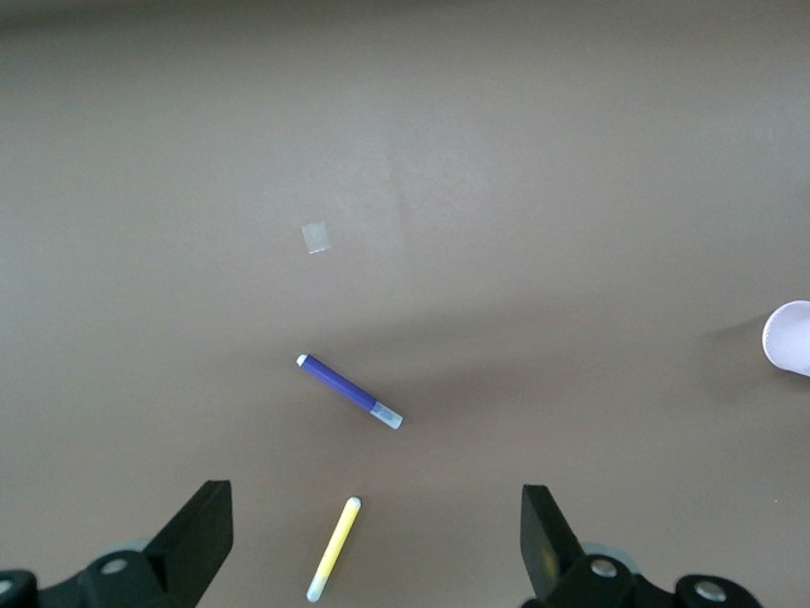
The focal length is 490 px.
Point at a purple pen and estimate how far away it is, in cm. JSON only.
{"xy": [308, 361], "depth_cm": 53.1}
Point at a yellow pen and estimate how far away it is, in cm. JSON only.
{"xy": [352, 506], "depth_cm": 55.2}
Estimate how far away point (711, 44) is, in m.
0.508
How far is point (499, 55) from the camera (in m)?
0.502
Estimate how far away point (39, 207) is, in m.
0.504
